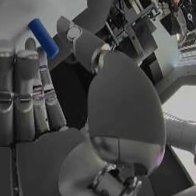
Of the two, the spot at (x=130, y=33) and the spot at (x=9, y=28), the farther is the spot at (x=130, y=33).
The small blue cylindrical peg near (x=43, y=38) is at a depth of 0.10 m.
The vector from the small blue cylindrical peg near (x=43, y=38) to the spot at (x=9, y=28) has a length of 0.04 m.
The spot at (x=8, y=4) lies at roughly 0.05 m from the camera.
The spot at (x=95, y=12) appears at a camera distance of 0.25 m.
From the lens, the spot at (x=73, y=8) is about 0.15 m away.
